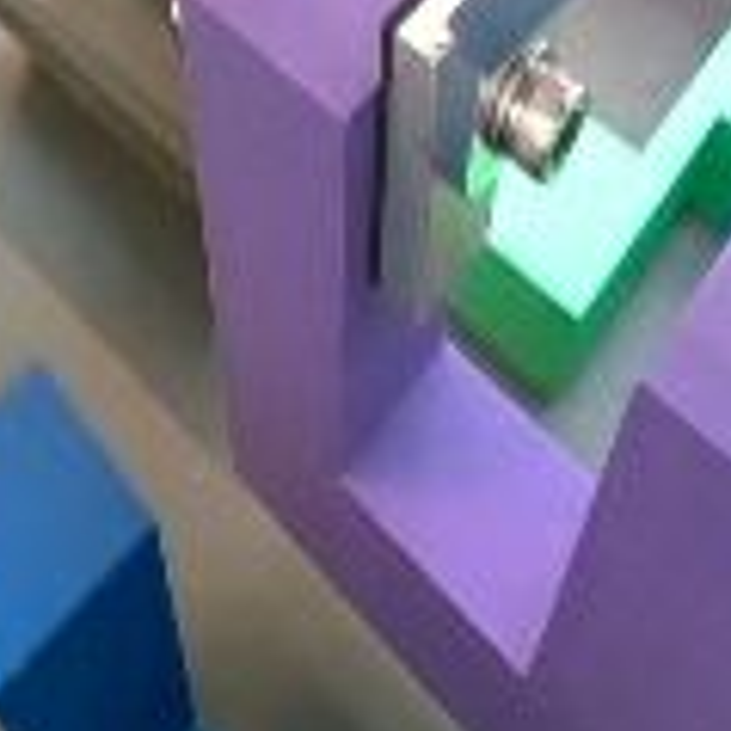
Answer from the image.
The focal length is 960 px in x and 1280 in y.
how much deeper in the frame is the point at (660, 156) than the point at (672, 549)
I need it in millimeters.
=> 155 millimetres
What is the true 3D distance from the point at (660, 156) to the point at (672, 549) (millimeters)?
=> 172 millimetres
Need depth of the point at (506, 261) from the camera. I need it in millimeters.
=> 252 millimetres
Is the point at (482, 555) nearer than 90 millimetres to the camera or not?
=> no
